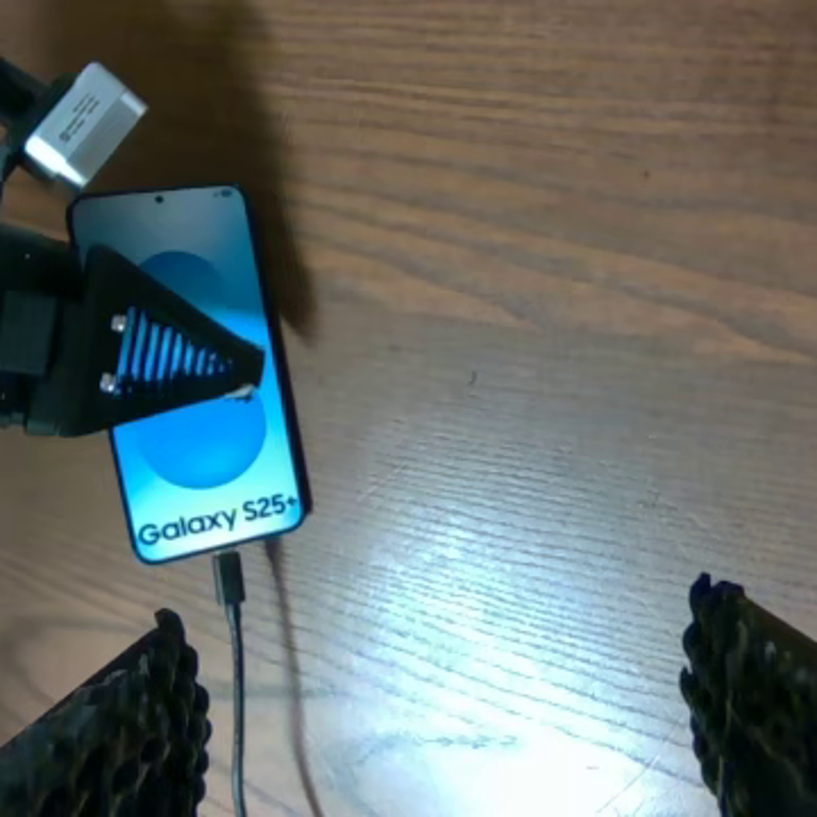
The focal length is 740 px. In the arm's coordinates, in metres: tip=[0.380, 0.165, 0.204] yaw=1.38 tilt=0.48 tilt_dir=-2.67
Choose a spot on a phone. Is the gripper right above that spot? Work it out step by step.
Phone: pixel (207, 457)
Going straight down, the gripper lands at: (586, 466)
Offset right in the picture ~ -0.152 m
Offset up in the picture ~ 0.001 m
Picture right, in the arm's axes = (cos(yaw), sin(yaw)) = (cos(1.38), sin(1.38)) = (0.190, 0.982)
Picture up, in the arm's axes = (-sin(yaw), cos(yaw)) = (-0.982, 0.190)
Move = offset right * picture right + offset up * picture up = -0.152 * (0.190, 0.982) + 0.001 * (-0.982, 0.190) = (-0.030, -0.149) m
Target = tip + move = (0.380, 0.165) + (-0.030, -0.149) = (0.350, 0.016) m
Length of the move = sqrt((-0.030)**2 + (-0.149)**2) = 0.152 m
Lined up (within 0.02 m)? 0.152 >= 0.02, so no
